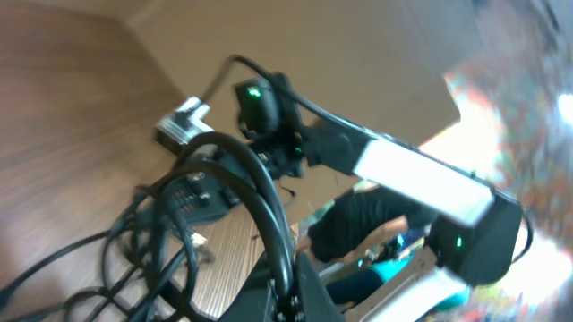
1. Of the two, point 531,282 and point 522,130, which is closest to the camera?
point 522,130
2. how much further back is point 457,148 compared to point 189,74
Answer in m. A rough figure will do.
1.6 m
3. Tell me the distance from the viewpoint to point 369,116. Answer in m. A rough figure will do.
0.9 m
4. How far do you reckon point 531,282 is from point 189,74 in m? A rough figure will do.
3.5 m
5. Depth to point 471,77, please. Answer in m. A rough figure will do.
2.2 m
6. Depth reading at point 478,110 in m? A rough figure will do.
2.3 m
